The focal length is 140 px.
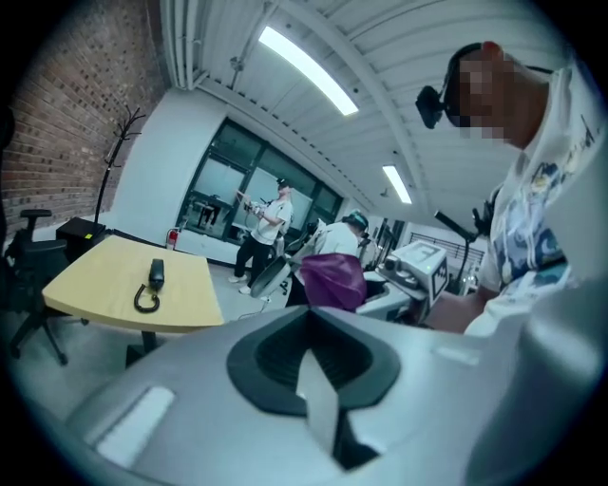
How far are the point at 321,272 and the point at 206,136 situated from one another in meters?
2.842

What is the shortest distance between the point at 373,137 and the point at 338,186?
1.710 m

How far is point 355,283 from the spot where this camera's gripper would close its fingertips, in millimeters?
63

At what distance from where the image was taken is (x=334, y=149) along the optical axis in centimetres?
250.0

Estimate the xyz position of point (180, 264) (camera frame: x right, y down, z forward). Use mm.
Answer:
(-648, 134, 599)

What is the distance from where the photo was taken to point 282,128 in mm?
2275

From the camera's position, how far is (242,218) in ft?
9.191

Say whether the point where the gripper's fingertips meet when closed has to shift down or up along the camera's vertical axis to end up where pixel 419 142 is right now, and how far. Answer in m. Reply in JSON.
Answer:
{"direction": "up", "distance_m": 1.364}

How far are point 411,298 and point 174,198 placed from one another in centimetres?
281.7

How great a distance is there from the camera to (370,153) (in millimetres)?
2180

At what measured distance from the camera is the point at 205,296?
47.5cm

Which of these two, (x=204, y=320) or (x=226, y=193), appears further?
(x=226, y=193)

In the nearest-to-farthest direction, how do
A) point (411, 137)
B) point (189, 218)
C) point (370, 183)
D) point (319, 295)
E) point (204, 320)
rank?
point (319, 295)
point (204, 320)
point (411, 137)
point (189, 218)
point (370, 183)

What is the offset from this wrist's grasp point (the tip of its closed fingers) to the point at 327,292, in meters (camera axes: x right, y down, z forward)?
(0.015, 0.007, 0.044)

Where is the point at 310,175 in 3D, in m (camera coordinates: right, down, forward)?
(0.086, -1.556, 3.350)

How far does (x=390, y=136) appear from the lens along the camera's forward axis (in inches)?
63.64

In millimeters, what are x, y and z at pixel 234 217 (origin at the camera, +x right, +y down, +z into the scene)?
(-1440, -413, 2672)

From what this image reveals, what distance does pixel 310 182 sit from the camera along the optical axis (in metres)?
3.424

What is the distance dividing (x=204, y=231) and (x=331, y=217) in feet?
10.248

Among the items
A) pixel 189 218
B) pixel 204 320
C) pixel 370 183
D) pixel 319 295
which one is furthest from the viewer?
pixel 370 183

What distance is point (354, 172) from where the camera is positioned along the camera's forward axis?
3.003 m

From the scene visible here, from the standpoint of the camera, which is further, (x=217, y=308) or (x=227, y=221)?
(x=227, y=221)

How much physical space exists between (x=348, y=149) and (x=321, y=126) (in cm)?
64.2

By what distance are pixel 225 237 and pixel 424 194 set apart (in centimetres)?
418.3

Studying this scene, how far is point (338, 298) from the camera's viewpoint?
0.488 ft

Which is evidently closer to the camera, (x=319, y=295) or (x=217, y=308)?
(x=319, y=295)

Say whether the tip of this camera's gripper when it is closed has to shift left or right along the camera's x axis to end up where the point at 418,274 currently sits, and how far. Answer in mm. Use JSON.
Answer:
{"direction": "right", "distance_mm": 143}
